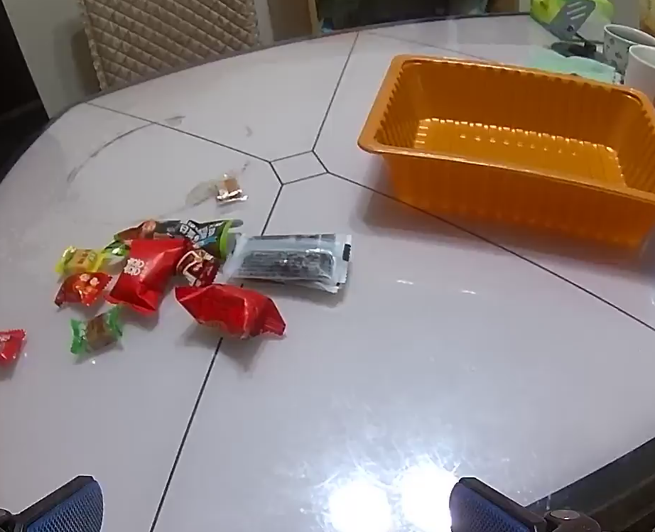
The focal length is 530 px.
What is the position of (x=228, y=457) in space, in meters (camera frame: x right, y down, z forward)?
(-0.057, 0.111, 0.291)

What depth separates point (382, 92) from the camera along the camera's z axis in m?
0.468

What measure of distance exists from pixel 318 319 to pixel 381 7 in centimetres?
147.7

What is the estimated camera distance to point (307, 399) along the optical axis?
12.49 inches

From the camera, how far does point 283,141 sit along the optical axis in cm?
54.5

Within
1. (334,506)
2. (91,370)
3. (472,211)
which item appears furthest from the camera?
(472,211)

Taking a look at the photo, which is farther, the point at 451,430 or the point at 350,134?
the point at 350,134

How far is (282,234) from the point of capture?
434 mm

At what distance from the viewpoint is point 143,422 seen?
31.2 cm

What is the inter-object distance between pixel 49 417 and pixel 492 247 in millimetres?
352

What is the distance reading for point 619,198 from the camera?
0.359 m

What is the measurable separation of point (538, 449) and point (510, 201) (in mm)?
203

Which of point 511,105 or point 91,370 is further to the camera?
point 511,105

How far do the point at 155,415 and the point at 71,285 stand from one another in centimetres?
14.0

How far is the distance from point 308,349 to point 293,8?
3.833 ft

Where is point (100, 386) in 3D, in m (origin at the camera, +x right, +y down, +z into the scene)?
(-0.156, 0.080, 0.335)

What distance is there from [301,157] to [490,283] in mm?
233

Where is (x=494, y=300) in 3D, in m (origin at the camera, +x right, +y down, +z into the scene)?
(0.119, 0.021, 0.365)

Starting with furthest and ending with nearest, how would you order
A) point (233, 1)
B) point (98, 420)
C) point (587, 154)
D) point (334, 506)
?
point (233, 1) → point (587, 154) → point (98, 420) → point (334, 506)

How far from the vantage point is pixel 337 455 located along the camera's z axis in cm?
28.8

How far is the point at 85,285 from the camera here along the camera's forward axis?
384mm

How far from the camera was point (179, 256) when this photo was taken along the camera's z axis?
1.287 ft
